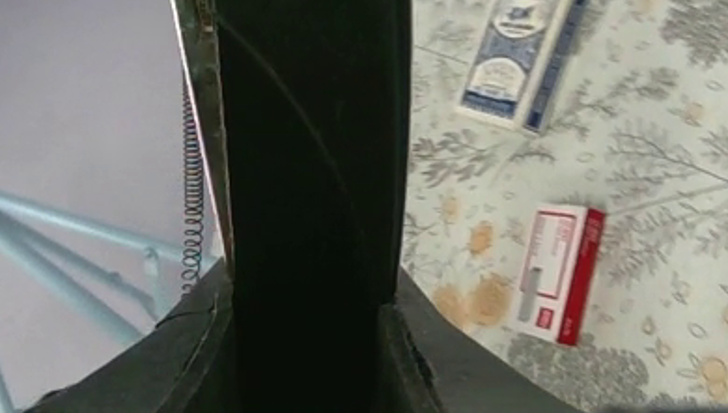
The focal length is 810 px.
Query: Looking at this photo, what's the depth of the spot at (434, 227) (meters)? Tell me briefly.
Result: The depth of the spot at (434, 227) is 0.523 m.
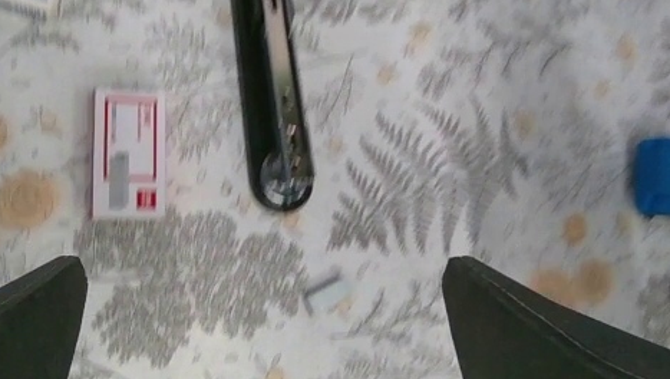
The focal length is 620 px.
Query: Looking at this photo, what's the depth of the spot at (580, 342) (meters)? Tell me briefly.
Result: The depth of the spot at (580, 342) is 0.094 m.
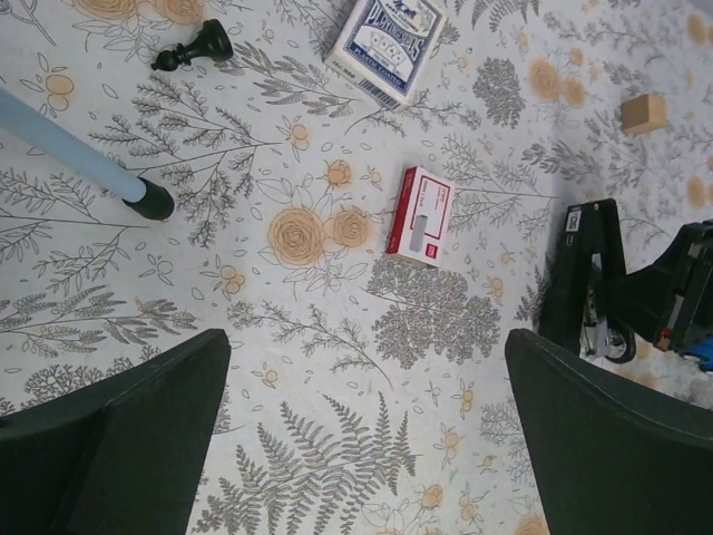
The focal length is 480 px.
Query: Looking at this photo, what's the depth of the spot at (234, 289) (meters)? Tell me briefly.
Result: The depth of the spot at (234, 289) is 0.304 m.
